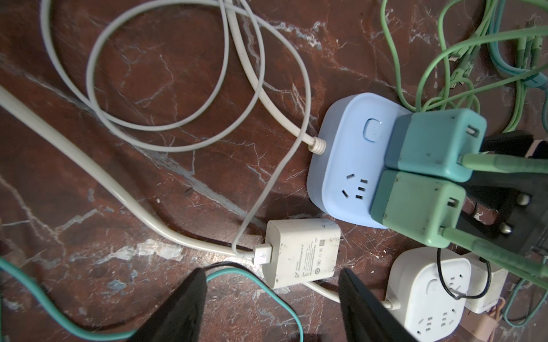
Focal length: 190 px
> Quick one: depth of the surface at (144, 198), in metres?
0.138
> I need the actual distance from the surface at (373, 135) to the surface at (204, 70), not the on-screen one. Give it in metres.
0.136
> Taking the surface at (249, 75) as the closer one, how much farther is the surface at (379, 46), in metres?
0.036
